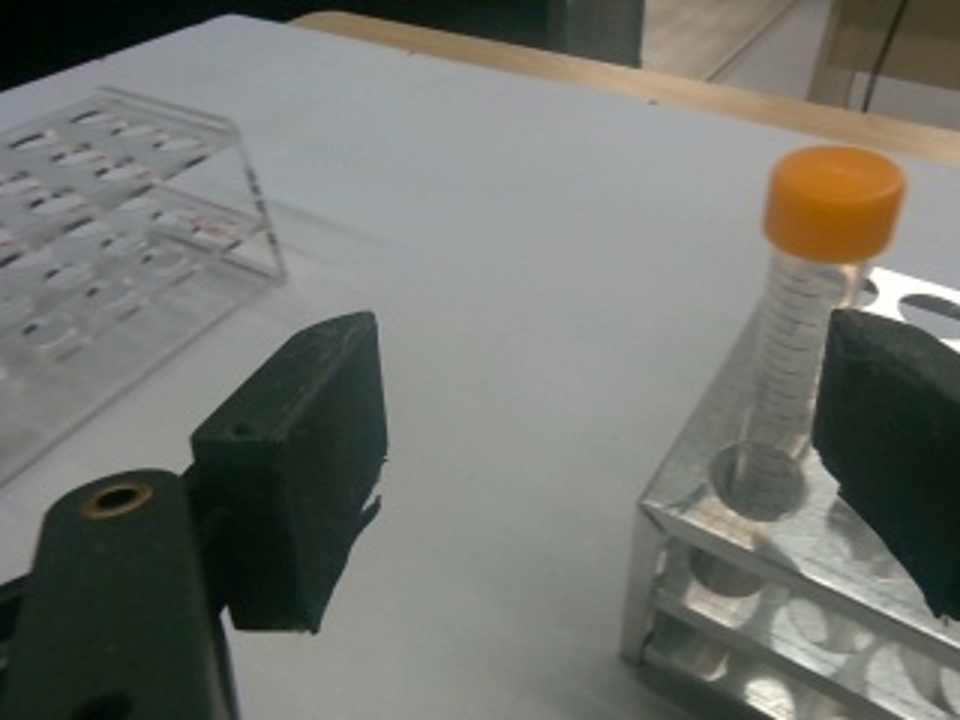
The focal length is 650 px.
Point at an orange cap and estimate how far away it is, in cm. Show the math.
Position in the image: (835, 193)
Edge pixels: (768, 192), (895, 215)
Apparent size = √((895 - 768)² + (215 - 192)²) = 129 px
True size ≈ 2.0 cm
Distance from the camera = focal length · true size / apparent size = 650 · 2.0 / 129 = 10.1 cm
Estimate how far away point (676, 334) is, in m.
0.267
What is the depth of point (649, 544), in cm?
13.1
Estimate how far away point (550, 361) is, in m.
0.255
